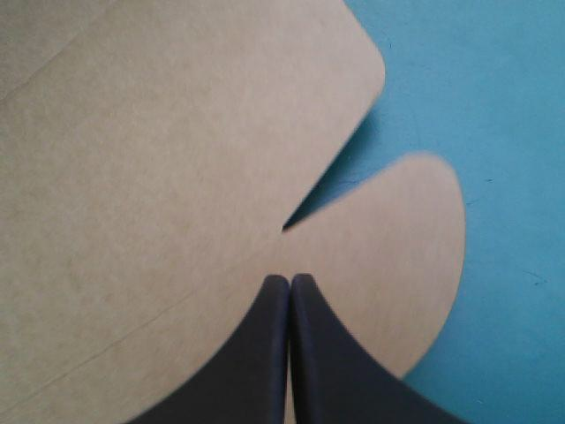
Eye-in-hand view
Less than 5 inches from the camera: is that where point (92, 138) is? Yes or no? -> no
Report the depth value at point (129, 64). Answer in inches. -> 8.9
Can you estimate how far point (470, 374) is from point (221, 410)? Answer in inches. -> 9.0
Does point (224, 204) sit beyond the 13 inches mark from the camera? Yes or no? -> no
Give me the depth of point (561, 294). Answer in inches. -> 9.7
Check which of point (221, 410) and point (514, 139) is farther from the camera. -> point (514, 139)
